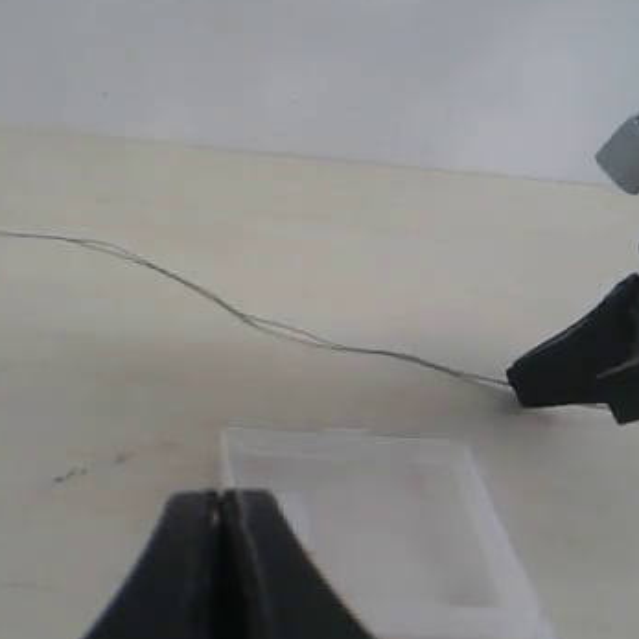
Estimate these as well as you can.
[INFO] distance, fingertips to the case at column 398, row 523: 27 cm
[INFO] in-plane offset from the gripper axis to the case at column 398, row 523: 8 cm to the right / 14 cm down
